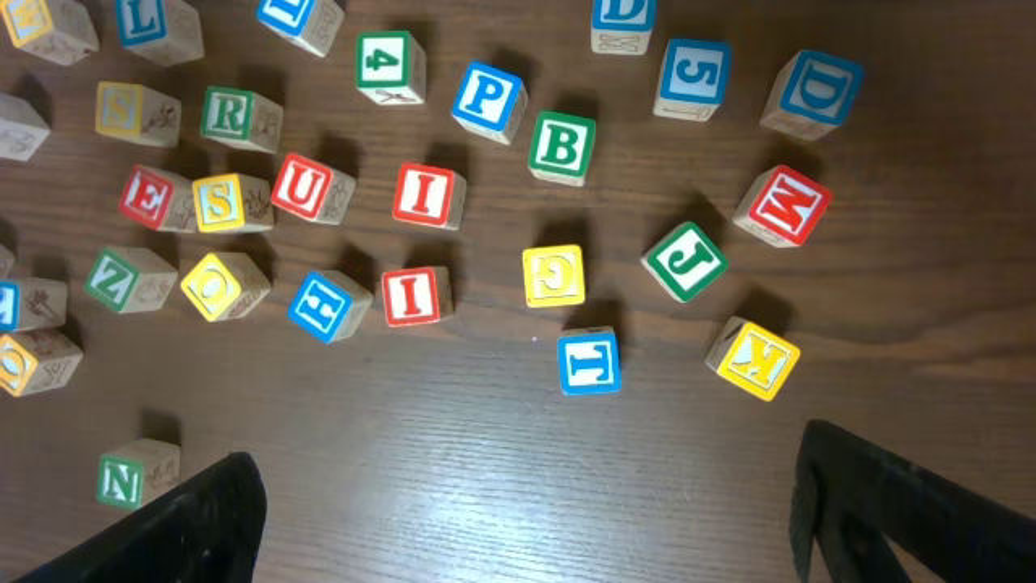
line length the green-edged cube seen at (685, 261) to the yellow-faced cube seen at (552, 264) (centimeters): 7
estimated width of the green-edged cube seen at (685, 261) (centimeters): 3
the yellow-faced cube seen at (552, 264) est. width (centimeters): 3
